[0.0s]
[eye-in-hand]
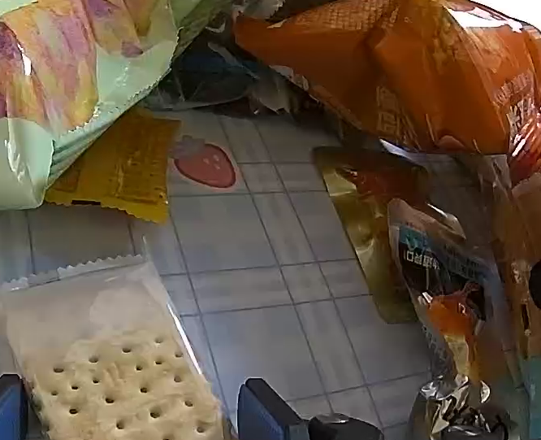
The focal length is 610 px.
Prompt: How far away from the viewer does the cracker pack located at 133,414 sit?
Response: Around 13.9 centimetres

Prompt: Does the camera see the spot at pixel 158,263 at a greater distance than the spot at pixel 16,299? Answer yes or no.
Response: Yes

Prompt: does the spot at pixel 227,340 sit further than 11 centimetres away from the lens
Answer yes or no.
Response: Yes

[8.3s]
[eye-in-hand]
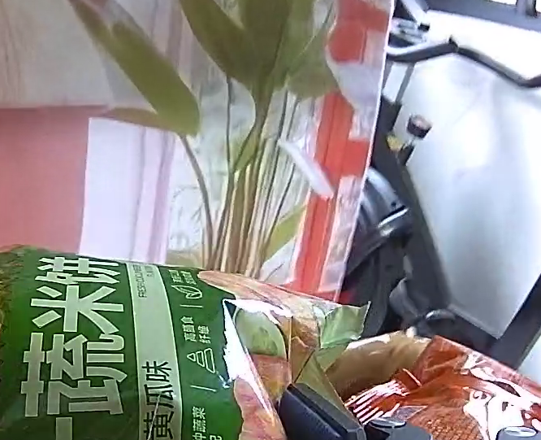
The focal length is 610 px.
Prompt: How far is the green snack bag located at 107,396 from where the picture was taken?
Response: Around 10.9 centimetres

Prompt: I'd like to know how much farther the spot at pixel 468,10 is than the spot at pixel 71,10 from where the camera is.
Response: Around 120.4 centimetres

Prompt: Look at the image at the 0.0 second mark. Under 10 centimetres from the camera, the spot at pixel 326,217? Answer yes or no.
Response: No

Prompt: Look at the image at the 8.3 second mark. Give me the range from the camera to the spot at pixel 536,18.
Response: Around 142.8 centimetres

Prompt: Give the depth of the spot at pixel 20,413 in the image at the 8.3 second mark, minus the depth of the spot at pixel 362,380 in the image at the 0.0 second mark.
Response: -9.8 centimetres

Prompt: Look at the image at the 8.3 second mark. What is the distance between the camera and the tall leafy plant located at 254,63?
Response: Around 53.9 centimetres

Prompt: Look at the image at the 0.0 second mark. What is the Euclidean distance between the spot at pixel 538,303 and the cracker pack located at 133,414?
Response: Around 15.1 centimetres

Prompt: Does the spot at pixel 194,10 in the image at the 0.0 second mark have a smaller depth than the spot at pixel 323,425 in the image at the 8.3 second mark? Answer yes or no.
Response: No

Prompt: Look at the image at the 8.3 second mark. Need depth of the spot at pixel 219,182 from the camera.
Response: Around 55.5 centimetres

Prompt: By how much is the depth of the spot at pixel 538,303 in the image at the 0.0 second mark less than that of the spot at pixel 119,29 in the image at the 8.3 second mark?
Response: 22.0 centimetres

